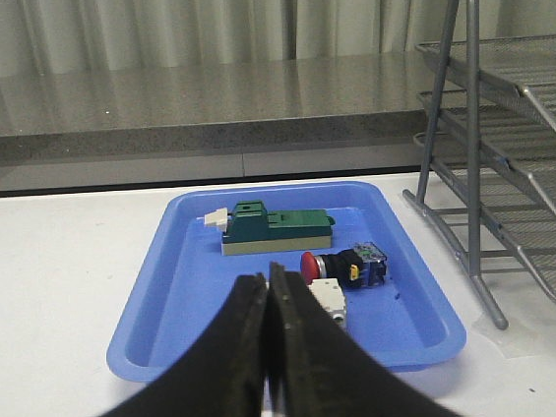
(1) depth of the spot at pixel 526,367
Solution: Around 363 millimeters
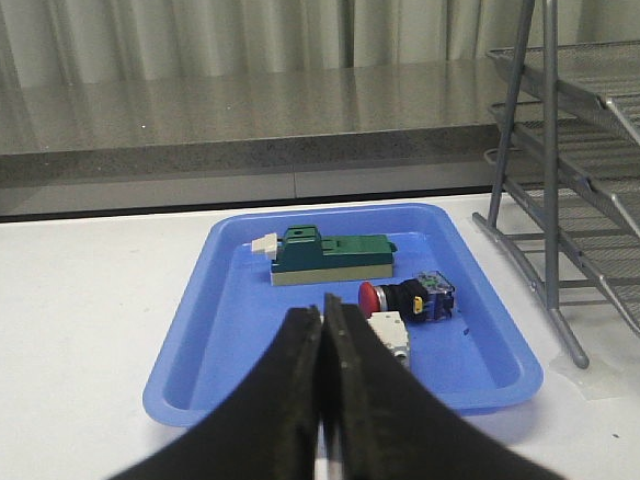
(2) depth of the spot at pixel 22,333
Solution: Around 485 millimeters
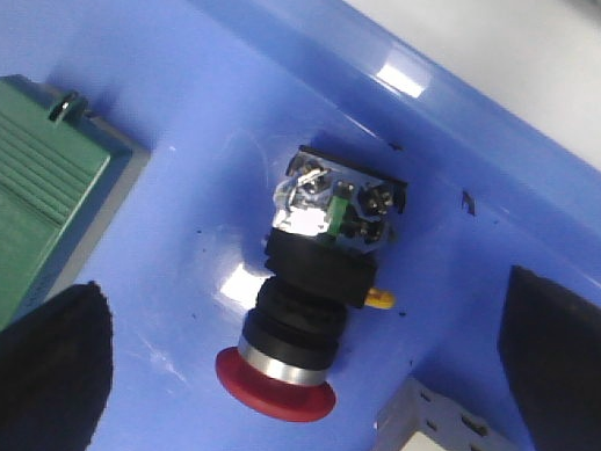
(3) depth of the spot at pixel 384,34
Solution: Around 151 millimeters
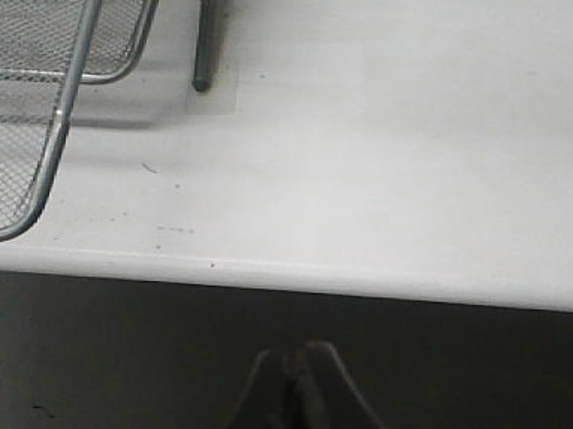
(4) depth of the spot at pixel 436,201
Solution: Around 402 millimeters
